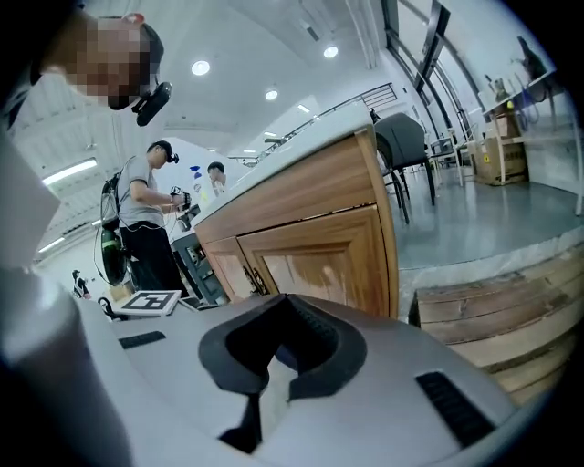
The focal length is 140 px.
Question: How far is the spot seen at (401, 147) located from the door fronts seen at (322, 264)?
Answer: 1.321m.

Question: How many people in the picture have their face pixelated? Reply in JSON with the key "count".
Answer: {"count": 1}

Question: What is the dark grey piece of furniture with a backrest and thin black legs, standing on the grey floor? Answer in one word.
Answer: Chair

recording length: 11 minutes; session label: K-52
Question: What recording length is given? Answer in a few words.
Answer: 11 minutes

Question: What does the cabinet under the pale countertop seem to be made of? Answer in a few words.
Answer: Brown wood

